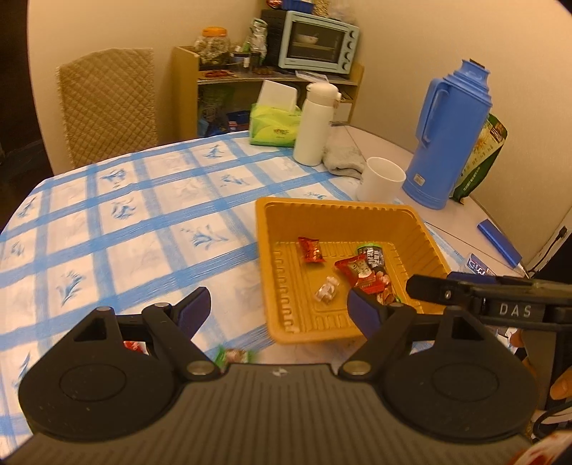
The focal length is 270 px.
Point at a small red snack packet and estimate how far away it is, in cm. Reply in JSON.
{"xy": [310, 246], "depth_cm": 39.0}
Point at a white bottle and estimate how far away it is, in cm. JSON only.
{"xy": [322, 97], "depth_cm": 48.9}
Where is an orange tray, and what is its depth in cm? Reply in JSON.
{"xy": [296, 318], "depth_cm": 32.2}
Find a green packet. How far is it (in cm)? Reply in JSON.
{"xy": [491, 139], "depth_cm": 49.8}
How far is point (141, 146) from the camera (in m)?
1.060
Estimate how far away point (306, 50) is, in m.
1.097
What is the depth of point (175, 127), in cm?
124.8
